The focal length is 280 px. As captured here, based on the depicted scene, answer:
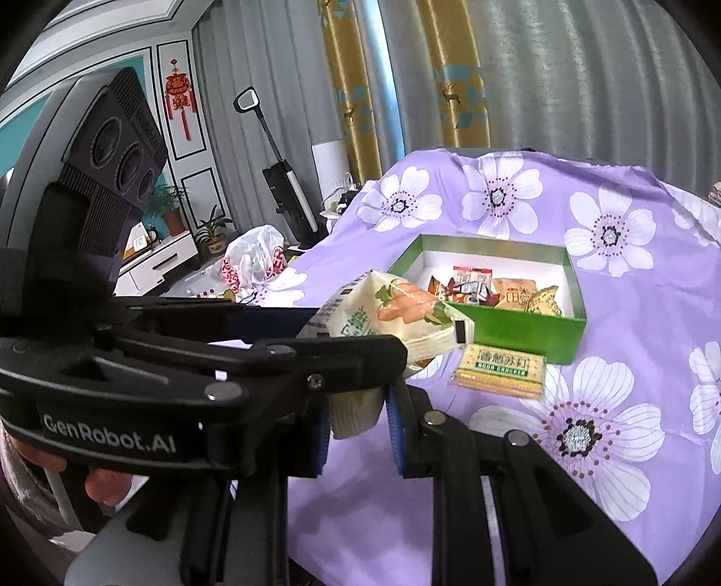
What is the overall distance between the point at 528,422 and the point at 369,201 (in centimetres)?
68.3

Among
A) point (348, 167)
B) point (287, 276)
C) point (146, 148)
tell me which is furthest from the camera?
point (348, 167)

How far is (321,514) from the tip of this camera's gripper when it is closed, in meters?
0.165

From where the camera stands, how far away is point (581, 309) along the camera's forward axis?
248mm

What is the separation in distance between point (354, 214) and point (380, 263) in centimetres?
24.8

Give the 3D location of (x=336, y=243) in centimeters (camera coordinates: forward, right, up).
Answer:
(67.9, -6.4, 12.7)

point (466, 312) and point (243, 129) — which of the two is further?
point (243, 129)

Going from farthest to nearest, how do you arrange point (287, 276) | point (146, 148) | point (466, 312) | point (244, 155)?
point (244, 155) → point (287, 276) → point (466, 312) → point (146, 148)

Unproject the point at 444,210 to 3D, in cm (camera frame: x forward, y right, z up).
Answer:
(70.2, 22.4, 22.8)

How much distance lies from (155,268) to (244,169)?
1020 millimetres

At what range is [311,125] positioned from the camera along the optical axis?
1.313m

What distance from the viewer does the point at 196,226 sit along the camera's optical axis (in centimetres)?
206.3

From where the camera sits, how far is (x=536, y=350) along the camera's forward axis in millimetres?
274

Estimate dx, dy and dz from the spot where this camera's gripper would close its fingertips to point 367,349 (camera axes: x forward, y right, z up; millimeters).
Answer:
(-41, 1, 19)

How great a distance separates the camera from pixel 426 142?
1.055 m

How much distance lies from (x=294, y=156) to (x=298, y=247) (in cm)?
57.3

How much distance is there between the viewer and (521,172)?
21.07 inches

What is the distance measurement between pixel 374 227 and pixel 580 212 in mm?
526

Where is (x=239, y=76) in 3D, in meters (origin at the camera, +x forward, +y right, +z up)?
(1.365, -0.873, 1.549)

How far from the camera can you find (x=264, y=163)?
168.1 centimetres

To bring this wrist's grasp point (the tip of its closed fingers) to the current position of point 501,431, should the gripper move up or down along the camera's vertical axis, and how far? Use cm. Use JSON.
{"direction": "down", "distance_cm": 9.7}

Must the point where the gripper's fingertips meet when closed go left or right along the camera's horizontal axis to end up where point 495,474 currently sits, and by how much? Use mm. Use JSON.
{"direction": "right", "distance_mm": 36}

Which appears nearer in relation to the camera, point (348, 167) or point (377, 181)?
point (377, 181)

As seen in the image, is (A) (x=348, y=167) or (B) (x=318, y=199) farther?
(B) (x=318, y=199)

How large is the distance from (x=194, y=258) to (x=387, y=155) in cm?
168.5

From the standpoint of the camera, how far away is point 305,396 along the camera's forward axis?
68 mm

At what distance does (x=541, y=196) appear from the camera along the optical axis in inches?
20.25
